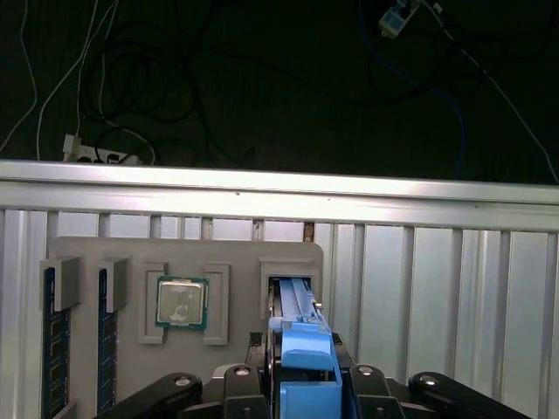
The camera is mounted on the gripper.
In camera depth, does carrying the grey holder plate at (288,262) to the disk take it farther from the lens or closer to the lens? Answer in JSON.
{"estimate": "closer"}
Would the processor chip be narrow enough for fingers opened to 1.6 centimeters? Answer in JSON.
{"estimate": false}
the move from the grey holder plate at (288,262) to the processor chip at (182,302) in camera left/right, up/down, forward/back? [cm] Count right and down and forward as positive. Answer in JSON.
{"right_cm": -7.7, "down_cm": 2.9, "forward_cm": -0.4}
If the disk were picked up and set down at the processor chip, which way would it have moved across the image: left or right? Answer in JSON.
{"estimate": "left"}
